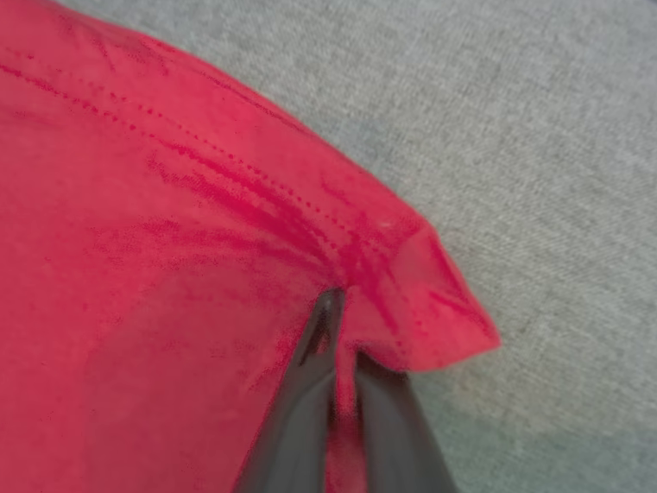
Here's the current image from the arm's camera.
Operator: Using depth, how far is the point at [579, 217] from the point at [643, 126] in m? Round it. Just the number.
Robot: 0.03
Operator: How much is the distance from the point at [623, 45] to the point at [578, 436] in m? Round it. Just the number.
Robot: 0.09
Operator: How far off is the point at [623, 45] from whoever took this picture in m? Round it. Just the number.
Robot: 0.10
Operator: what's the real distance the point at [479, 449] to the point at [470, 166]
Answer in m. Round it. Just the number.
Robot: 0.06
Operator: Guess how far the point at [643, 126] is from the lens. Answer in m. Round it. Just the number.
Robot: 0.10
